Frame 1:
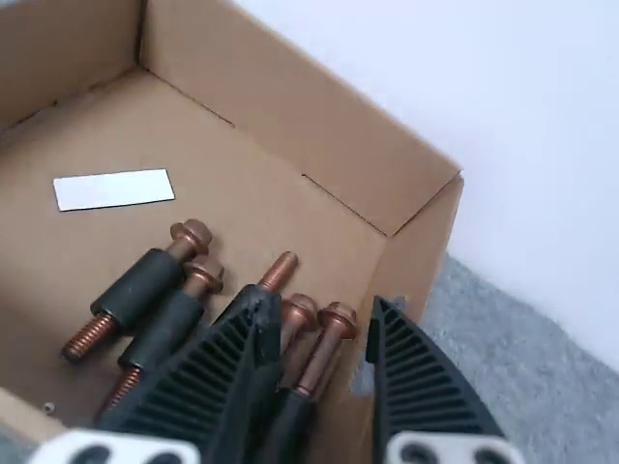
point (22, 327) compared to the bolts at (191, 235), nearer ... point (22, 327)
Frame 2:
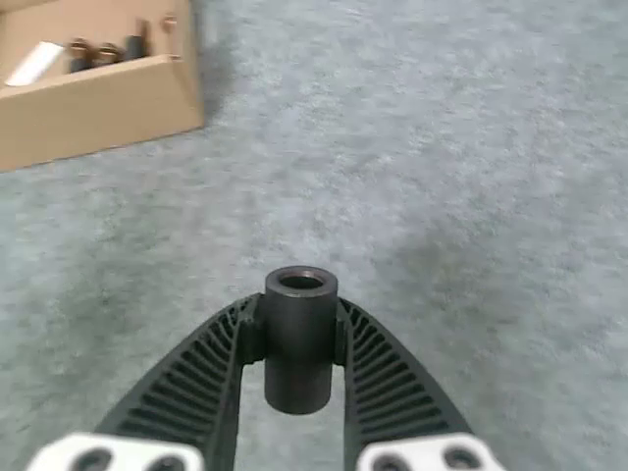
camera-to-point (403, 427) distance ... 0.085 m
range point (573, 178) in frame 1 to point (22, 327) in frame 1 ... 0.261 m
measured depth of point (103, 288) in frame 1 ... 0.183 m
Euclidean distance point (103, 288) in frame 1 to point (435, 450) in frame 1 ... 0.155 m
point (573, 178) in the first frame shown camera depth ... 0.229 m
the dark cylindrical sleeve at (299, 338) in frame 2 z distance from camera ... 0.123 m
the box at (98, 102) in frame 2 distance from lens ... 0.289 m
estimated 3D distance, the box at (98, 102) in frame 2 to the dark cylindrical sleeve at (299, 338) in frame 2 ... 0.245 m
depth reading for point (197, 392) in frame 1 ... 0.089 m
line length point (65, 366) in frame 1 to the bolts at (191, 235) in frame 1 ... 0.069 m
